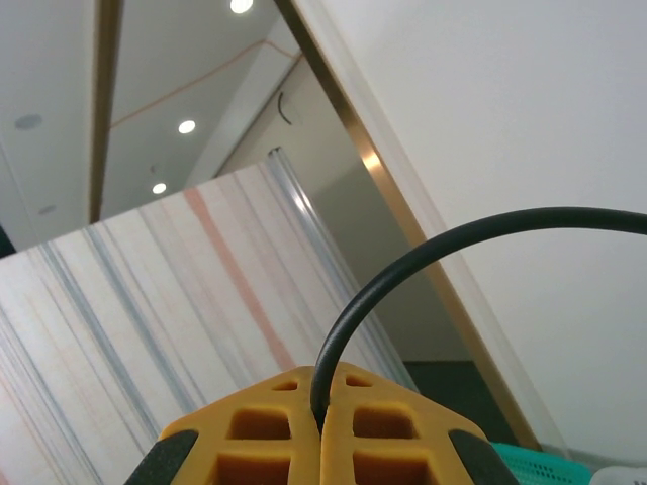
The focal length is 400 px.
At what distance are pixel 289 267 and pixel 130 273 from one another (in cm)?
35.8

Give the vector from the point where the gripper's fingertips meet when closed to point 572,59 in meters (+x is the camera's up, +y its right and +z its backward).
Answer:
(0.283, 0.345, -0.448)

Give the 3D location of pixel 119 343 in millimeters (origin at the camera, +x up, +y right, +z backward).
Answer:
(-199, -388, -763)

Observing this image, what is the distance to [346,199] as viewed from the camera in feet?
10.50

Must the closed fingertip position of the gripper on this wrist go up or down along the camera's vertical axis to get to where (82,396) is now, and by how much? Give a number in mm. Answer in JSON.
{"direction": "down", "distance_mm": 249}

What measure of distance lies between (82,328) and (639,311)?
37.79 inches

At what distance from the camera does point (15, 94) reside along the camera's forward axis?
215.6cm

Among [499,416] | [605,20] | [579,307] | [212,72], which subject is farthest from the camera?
[212,72]

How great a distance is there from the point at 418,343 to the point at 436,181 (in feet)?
9.06

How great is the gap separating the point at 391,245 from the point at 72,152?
2.46 metres

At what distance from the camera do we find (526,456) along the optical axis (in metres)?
0.79

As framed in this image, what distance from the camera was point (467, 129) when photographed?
705mm

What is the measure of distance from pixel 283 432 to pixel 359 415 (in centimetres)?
1.4

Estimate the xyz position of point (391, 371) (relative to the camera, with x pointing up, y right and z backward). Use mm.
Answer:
(-343, 185, -1040)

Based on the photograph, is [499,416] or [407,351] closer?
[499,416]

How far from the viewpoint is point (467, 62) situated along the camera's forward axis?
652 millimetres

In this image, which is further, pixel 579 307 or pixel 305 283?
pixel 305 283

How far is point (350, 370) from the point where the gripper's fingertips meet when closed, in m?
0.01

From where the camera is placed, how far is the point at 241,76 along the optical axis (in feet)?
10.12

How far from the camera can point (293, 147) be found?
3.43 meters

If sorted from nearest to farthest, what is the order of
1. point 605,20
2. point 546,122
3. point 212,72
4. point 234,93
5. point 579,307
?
point 605,20
point 546,122
point 579,307
point 212,72
point 234,93

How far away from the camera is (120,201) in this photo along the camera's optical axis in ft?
13.48

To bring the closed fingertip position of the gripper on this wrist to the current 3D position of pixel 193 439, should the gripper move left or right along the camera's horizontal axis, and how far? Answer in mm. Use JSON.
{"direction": "left", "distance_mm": 20}

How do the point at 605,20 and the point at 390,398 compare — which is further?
the point at 605,20

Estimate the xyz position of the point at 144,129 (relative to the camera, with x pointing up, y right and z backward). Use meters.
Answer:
(0.866, -1.390, -3.110)

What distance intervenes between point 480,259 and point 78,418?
816 mm

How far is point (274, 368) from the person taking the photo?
2.966 feet
